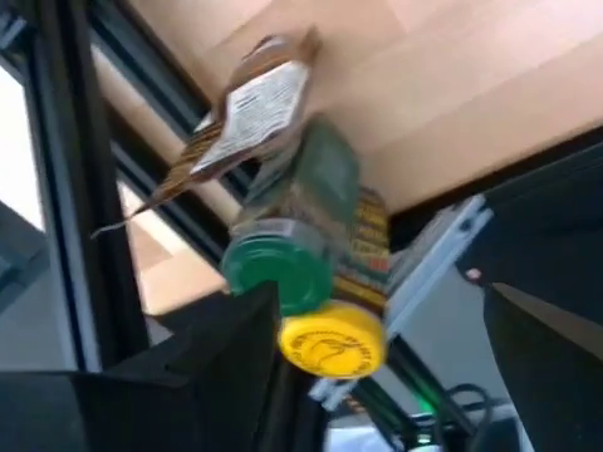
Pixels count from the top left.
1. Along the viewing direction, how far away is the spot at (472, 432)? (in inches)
14.8 in
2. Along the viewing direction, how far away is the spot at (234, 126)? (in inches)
6.5 in
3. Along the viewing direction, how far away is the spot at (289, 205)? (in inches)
6.6 in
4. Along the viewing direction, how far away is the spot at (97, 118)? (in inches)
6.6 in
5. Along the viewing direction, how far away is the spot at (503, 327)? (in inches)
3.5 in
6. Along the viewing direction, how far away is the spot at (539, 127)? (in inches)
8.4 in
